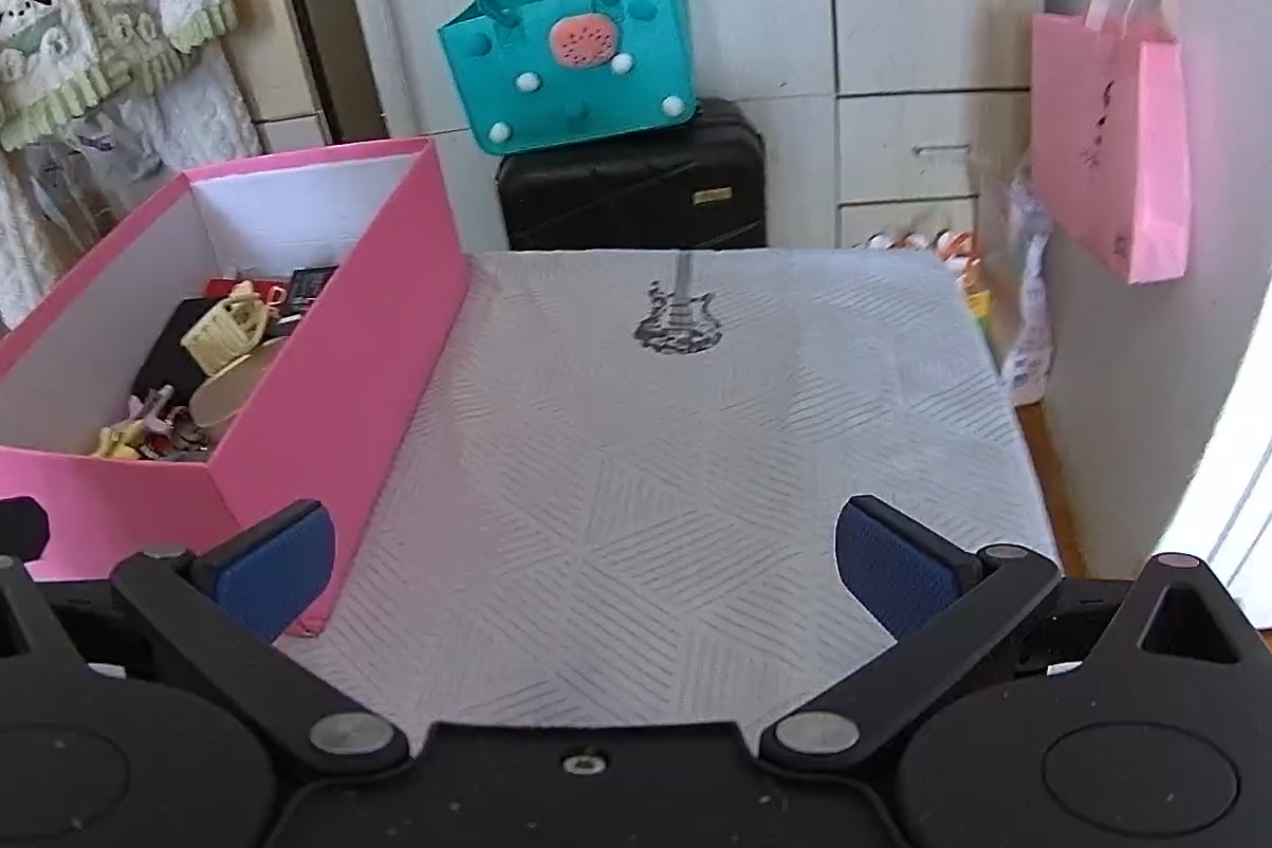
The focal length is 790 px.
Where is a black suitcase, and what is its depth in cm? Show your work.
Pixel: (636, 189)
Edges: (496, 177), (765, 173)
Apparent span = √((765 − 496)² + (177 − 173)²) = 269 px
True span ≈ 35.6 cm
Distance = focal length × true span ÷ apparent span = 790 × 35.6 ÷ 269 = 104.6 cm
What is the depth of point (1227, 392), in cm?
60.3
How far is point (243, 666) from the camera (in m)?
0.064
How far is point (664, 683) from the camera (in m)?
0.280
